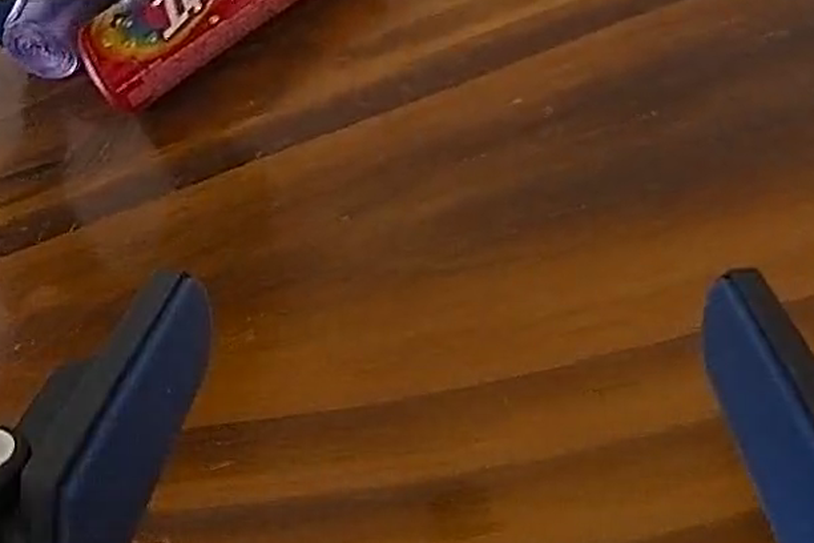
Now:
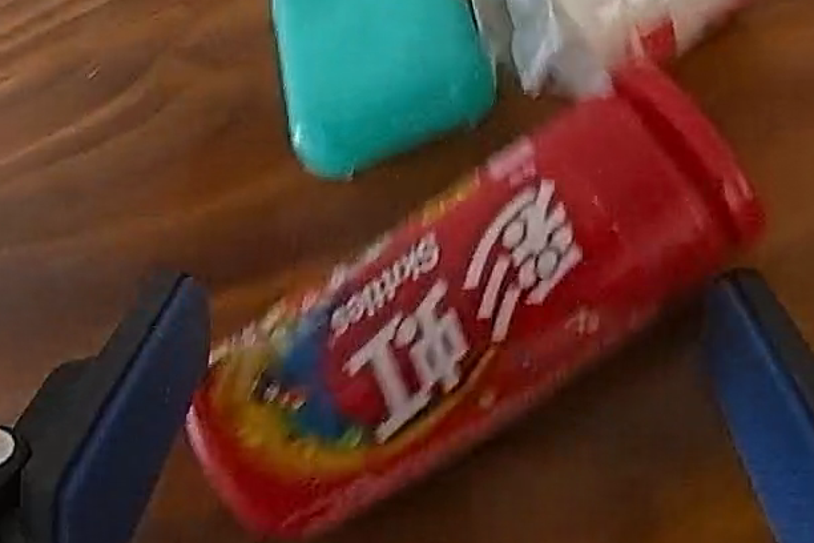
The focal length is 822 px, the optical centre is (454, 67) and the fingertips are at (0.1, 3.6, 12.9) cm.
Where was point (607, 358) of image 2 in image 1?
[273, 9]
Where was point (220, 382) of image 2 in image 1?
[94, 25]
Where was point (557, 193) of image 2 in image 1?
out of view
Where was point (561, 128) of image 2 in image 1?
out of view
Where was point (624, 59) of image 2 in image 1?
out of view
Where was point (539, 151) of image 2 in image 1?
out of view
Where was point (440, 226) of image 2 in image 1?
out of view
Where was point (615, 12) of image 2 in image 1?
out of view
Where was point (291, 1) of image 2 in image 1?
out of view
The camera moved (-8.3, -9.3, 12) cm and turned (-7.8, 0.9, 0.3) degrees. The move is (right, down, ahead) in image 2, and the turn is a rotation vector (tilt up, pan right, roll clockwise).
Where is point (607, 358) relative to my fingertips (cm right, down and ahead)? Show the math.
In image 1: (273, 9)
Lens distortion: large, but it has little effect on this depth
With the camera's turn undone = (273, 9) rotated by (7.8, -0.9, -0.3) degrees = (255, -105)
Shift in y = -105 - 358 = -463 px
Pixels from centre = -105 - 67 = -172 px
Depth = (focal length * move down - pixels from centre * move ahead) / shift = (822 * (-9.3) - (-172) * 12) / (-463) = (-7644.6 - (-2064)) / (-463) = -5580.6 / (-463) = 12.1 cm
Right of the camera ~ 2.4 cm
Down from the camera ~ 4.5 cm
From the fingertips = (right, down, depth) - fingertips = (2.4, 4.5, 12.1) - (0.1, 3.6, 12.9) = (2.3, 0.9, -0.8) cm
Would the fingertips close on that exact spot? maybe
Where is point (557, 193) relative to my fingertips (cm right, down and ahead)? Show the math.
In image 1: out of view, so can't triangulate
Depth by eye ~ 11.3 cm
Right of the camera = (x - centre x) * depth / focal length = (557 - 454) * 11.3 / 822 = 1.4 cm
Down from the camera = (y - centre y) * depth / focal length = (193 - 67) * 11.3 / 822 = 1.7 cm
From the fingertips = (right, down, depth) - fingertips = (1.4, 1.7, 11.3) - (0.1, 3.6, 12.9) = (1.3, -1.9, -1.6) cm
Would the fingertips close on that exact spot? no
